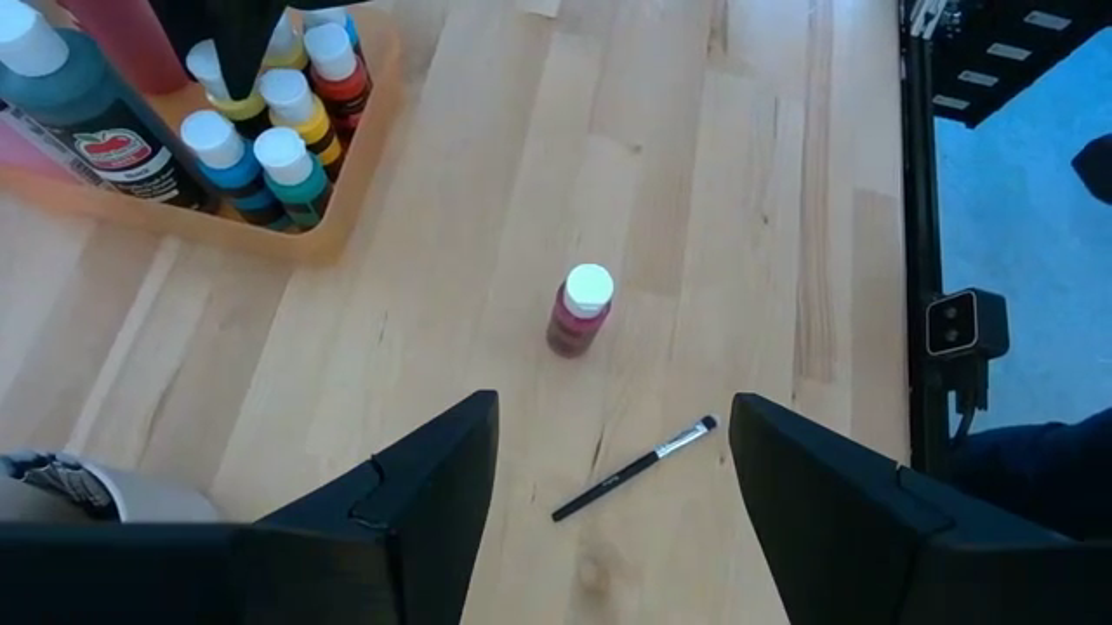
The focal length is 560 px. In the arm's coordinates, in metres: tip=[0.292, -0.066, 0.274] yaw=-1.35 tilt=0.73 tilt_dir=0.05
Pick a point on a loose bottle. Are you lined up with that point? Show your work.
Loose bottle: at (582, 311)
Where the gripper would land if lowered straight down: (516, 501)
Offset right in the picture ≈ 0.029 m
Offset up in the picture ≈ 0.099 m
Picture right, in the arm's axes = (cos(yaw), sin(yaw)) = (cos(-1.35), sin(-1.35)) = (0.219, -0.976)
Picture up, in the arm's axes = (-sin(yaw), cos(yaw)) = (0.976, 0.219)
Move = offset right × picture right + offset up × picture up = 0.029 × (0.219, -0.976) + 0.099 × (0.976, 0.219) = (0.103, -0.007) m
New position = tip + move = (0.292, -0.066) + (0.103, -0.007) = (0.395, -0.073) m
Length of the move = √(0.103² + (-0.007)²) = 0.103 m
Lined up (within 0.02 m)? 0.103 ≥ 0.02, so no
